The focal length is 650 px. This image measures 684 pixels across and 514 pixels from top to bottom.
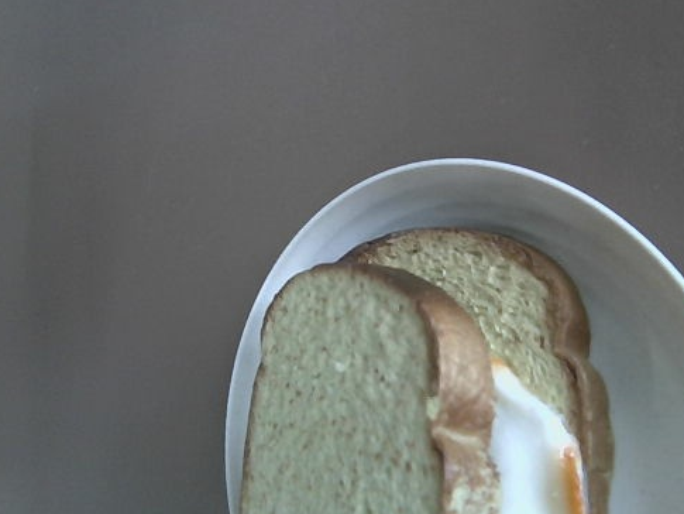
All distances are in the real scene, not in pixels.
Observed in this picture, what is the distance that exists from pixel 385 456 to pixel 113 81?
37.9 cm

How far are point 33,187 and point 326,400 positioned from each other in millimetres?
451

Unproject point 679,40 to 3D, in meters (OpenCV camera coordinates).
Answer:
(0.097, -0.063, 0.184)

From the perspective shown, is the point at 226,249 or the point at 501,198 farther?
the point at 226,249

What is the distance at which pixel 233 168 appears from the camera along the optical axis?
0.335 meters

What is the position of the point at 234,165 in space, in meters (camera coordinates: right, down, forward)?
(-0.054, -0.046, 0.334)

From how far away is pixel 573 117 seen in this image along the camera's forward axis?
20.6 cm

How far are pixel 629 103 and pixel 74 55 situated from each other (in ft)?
1.375

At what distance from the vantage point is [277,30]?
1.042 ft

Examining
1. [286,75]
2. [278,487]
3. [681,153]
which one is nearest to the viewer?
[278,487]

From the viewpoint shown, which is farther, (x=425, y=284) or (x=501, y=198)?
(x=501, y=198)

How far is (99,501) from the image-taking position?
41.0cm

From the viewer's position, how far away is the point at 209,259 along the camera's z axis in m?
0.345

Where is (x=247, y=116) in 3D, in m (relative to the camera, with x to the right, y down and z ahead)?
(-0.047, -0.071, 0.330)

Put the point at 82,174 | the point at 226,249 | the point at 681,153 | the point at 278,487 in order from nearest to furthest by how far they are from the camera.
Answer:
the point at 278,487, the point at 681,153, the point at 226,249, the point at 82,174

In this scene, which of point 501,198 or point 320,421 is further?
point 501,198

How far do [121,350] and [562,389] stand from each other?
29.6cm

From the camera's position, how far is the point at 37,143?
52.4 cm

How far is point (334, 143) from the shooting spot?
28.3 cm

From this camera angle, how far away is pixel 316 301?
0.521 ft

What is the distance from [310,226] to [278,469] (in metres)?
0.108

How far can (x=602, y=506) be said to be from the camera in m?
0.183

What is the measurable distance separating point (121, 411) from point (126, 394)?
1.1cm
